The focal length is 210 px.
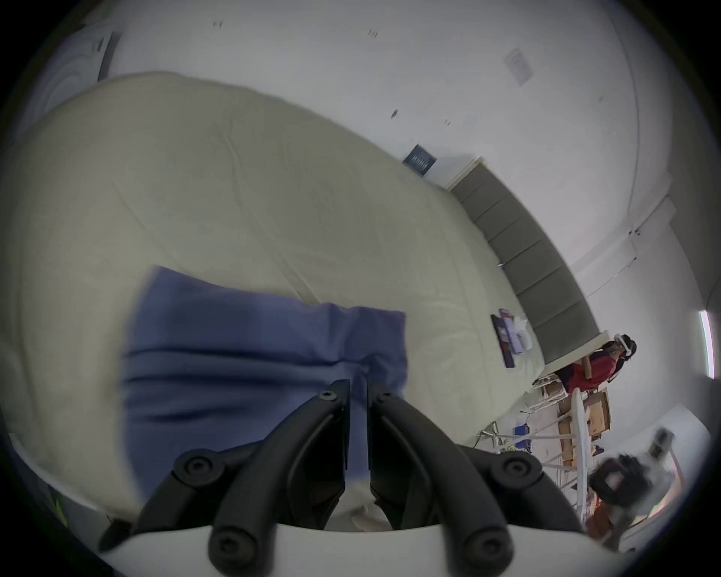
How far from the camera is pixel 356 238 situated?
335 mm

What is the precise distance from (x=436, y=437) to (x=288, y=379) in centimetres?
14.6

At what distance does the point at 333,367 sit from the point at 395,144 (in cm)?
118.2

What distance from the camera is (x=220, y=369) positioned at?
13.7 cm

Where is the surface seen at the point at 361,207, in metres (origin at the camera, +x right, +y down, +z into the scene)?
(0.001, -0.160, 0.399)

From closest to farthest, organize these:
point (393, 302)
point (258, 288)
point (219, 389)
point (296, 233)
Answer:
point (219, 389), point (258, 288), point (296, 233), point (393, 302)

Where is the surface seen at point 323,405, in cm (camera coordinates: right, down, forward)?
(-1.6, 4.8, 8.0)

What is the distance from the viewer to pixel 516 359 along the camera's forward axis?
0.527 meters

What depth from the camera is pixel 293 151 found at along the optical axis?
370mm

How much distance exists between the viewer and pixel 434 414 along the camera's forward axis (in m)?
0.243

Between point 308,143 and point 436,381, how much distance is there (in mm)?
566

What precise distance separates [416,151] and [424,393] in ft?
4.019

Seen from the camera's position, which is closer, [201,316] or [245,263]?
[201,316]

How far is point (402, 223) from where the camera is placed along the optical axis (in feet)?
1.556

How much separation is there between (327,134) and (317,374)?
693mm

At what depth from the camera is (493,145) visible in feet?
3.275

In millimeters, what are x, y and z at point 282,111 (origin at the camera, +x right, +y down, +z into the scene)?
(-248, -563, 492)

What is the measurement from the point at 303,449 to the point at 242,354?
0.131 meters

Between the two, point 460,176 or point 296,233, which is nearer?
point 296,233

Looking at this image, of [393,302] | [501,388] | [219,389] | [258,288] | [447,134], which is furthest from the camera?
[447,134]

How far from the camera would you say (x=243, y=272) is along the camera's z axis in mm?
191

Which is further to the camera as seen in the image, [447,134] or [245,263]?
[447,134]

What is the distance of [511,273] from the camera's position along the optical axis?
819 mm
